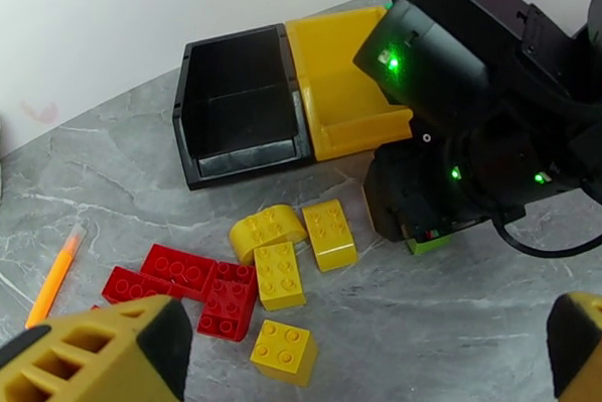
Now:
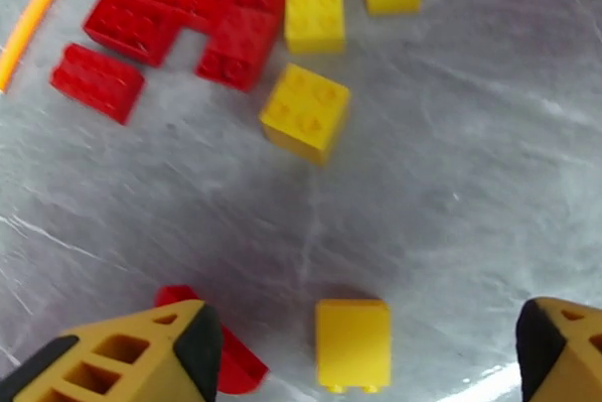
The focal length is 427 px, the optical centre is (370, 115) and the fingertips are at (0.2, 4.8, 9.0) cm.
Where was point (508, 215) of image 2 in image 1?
[460, 392]
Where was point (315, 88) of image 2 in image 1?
[284, 332]
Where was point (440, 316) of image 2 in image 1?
out of view
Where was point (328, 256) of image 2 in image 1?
out of view
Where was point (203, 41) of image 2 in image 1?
[199, 307]
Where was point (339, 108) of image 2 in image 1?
[303, 343]
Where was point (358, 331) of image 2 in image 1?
out of view
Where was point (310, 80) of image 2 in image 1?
[280, 328]
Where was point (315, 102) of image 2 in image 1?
[286, 342]
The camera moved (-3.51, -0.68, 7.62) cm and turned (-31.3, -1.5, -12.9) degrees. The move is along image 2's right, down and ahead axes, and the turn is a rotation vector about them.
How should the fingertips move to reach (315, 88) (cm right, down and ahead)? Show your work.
Same point in image 1: (284, 332)
Lens distortion: too large to triangulate
Depth by eye: about 19.4 cm
Right of the camera = (x - centre x) * depth / focal length = (315 - 370) * 19.4 / 427 = -2.5 cm
Down from the camera = (y - centre y) * depth / focal length = (88 - 115) * 19.4 / 427 = -1.2 cm
From the fingertips = (right, down, depth) - fingertips = (-2.5, -1.2, 19.4) - (0.2, 4.8, 9.0) = (-2.7, -6.0, 10.4) cm
Would closing now pinch that exact spot? no
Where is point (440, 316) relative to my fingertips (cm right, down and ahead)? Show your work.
Same point in image 1: out of view, so can't triangulate
Depth by eye: about 19.9 cm
Right of the camera: about 3.6 cm
Down from the camera: about 10.4 cm
From the fingertips = (right, down, depth) - fingertips = (3.6, 10.4, 19.9) - (0.2, 4.8, 9.0) = (3.4, 5.6, 10.9) cm
Would closing now pinch that exact spot? no
